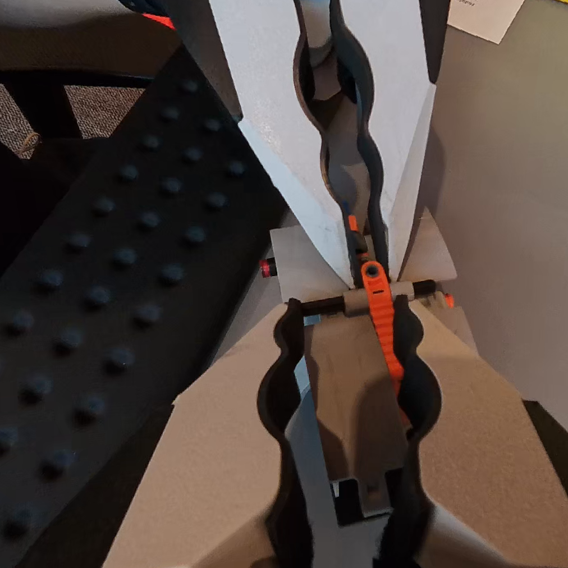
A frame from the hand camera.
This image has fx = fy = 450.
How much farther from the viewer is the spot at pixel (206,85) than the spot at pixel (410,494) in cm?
20.4
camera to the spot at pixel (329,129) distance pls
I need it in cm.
27.7
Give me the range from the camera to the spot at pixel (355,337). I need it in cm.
14.4
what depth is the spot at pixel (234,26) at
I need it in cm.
15.4
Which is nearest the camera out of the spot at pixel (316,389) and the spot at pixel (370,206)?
spot at pixel (316,389)
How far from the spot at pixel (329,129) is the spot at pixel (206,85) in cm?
7.0
